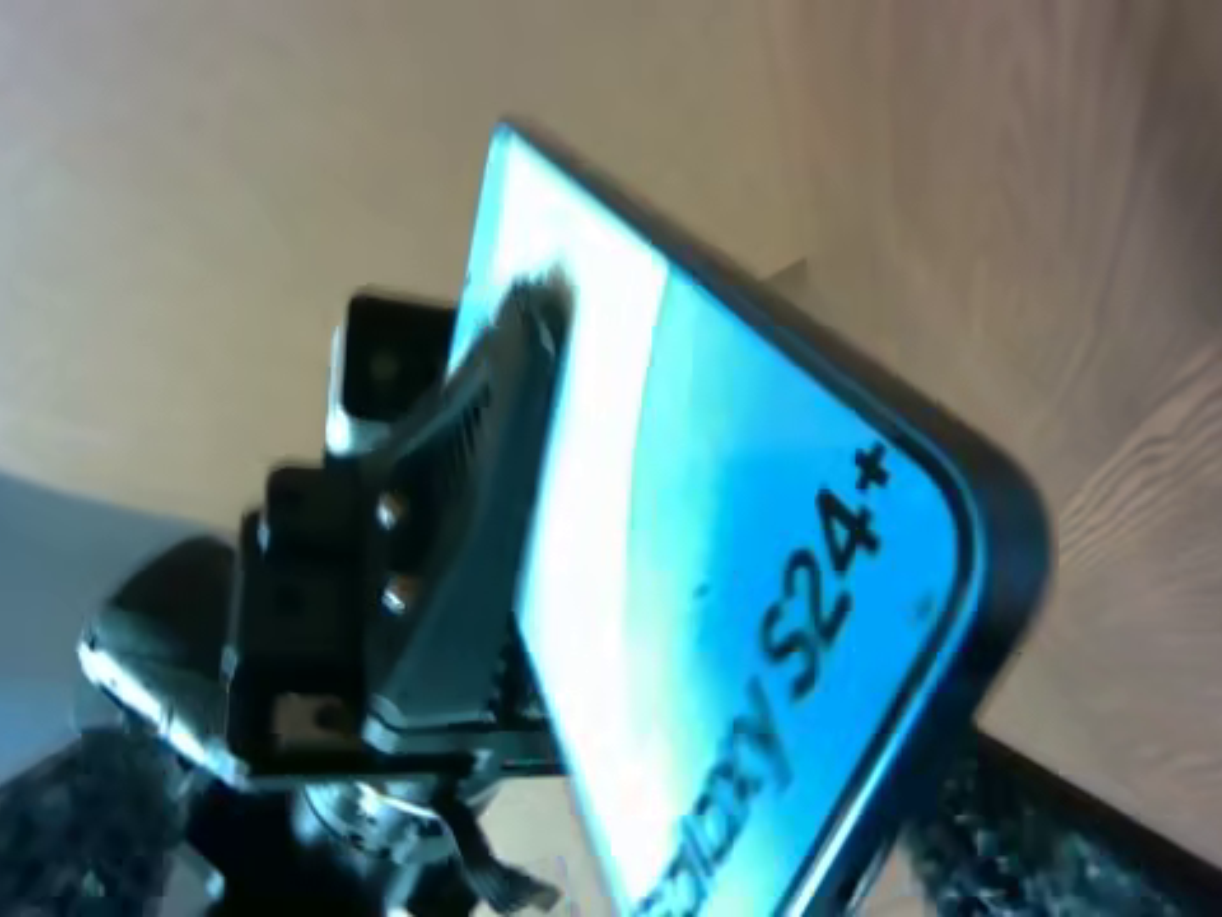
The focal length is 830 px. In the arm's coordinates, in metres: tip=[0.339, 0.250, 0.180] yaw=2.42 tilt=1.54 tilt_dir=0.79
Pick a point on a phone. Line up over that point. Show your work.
Phone: at (782, 576)
Where the gripper would land: (668, 709)
Offset right in the picture: about -0.015 m (measured parallel to the ground, though from here the point appears right of the landing spot)
Offset up in the picture: about 0.009 m
Picture right, in the arm's axes = (cos(yaw), sin(yaw)) = (cos(2.42), sin(2.42)) = (-0.751, 0.661)
Picture up, in the arm's axes = (-sin(yaw), cos(yaw)) = (-0.661, -0.751)
Move = offset right * picture right + offset up * picture up = -0.015 * (-0.751, 0.661) + 0.009 * (-0.661, -0.751) = (0.005, -0.017) m
Goal = tip + move = (0.339, 0.250) + (0.005, -0.017) = (0.344, 0.233) m
Length of the move = sqrt(0.005^2 + (-0.017)^2) = 0.018 m
Lined up before the move (within 0.02 m)? 0.018 < 0.02, so yes
